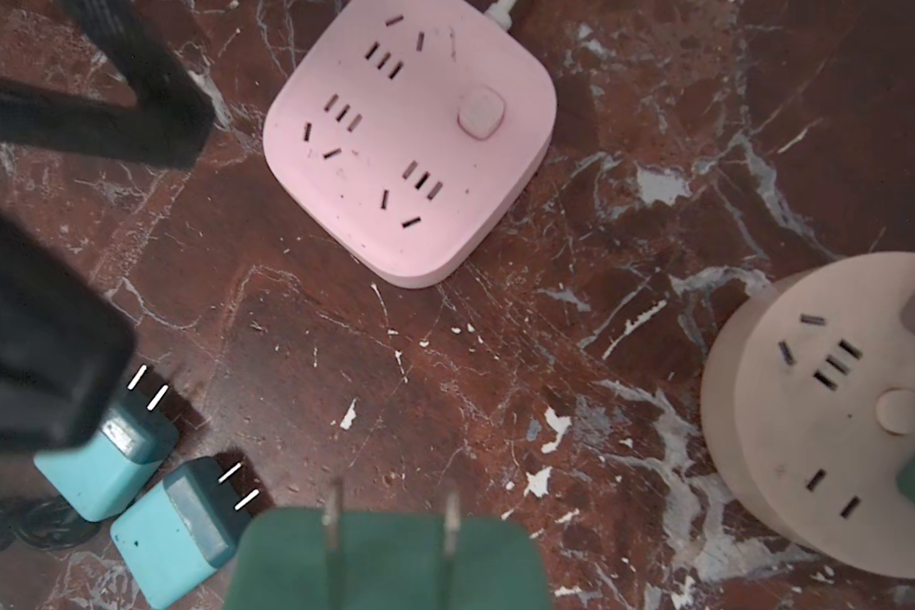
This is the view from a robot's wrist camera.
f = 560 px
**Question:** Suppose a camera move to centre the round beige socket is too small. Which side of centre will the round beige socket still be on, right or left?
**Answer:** right

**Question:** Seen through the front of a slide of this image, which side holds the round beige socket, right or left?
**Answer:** right

